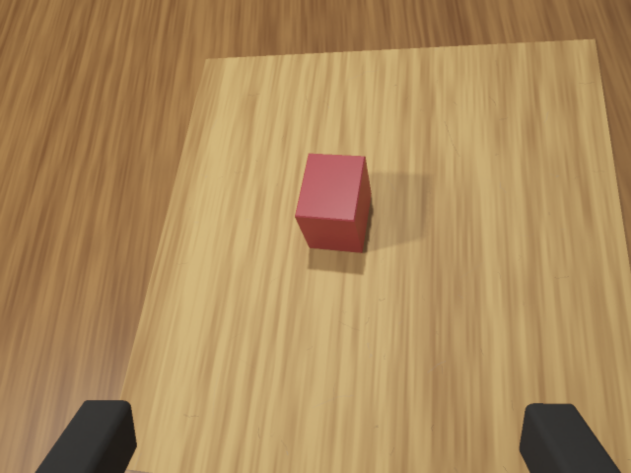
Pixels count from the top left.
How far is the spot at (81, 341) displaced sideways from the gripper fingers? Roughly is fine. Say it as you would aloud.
Six inches to the left

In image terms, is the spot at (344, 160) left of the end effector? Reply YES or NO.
NO

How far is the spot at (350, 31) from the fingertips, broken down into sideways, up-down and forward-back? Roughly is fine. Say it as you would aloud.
One inch to the right, four inches up and fourteen inches forward

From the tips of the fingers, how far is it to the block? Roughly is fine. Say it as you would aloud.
Seven inches

